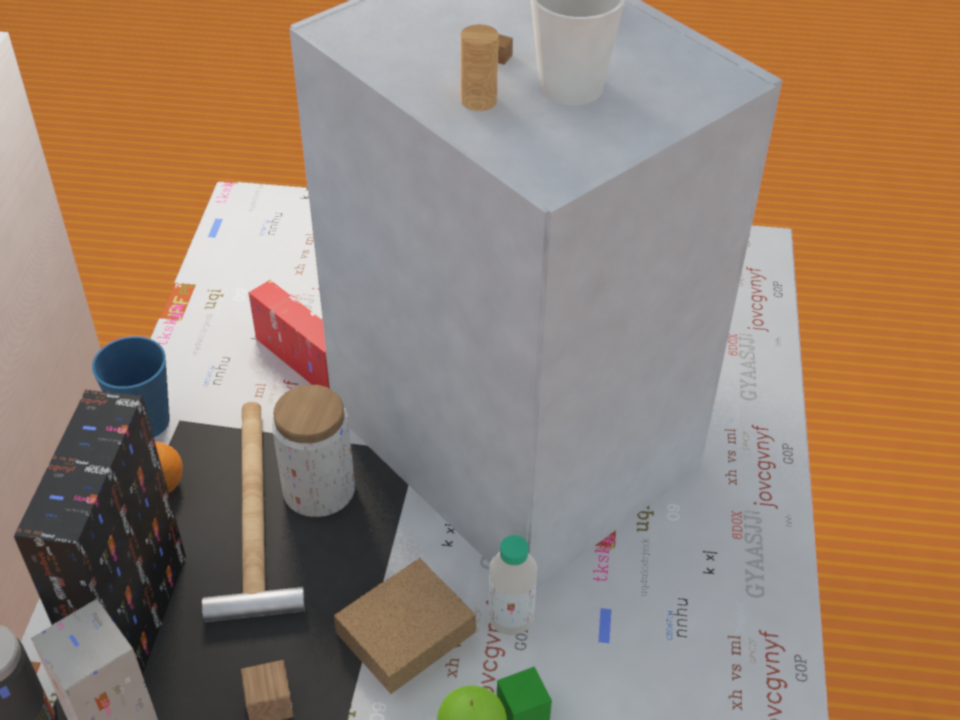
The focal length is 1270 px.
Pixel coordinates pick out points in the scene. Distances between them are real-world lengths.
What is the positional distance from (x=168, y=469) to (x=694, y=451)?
0.628 m

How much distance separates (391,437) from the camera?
4.991 ft

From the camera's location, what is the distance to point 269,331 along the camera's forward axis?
5.492 ft

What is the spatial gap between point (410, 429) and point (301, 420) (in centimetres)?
12.8

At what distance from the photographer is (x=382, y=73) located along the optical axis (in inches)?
46.44

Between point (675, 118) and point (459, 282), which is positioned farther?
point (459, 282)

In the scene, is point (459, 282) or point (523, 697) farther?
point (523, 697)

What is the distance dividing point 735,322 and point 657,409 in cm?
40.7

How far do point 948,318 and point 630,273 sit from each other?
205.5 centimetres

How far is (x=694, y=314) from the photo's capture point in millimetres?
1322

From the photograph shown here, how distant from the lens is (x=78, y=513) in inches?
46.09

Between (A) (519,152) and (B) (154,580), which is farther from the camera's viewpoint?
(B) (154,580)

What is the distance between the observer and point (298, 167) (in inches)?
133.07

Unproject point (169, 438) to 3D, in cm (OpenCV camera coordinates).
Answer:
(-39.1, 9.9, 159.9)

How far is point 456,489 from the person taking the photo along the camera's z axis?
1.445m

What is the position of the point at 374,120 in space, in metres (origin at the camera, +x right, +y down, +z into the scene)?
(-0.099, -0.224, 1.188)

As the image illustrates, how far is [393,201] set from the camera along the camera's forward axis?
4.051 ft

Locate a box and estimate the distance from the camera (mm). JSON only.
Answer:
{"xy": [290, 331], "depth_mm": 1625}
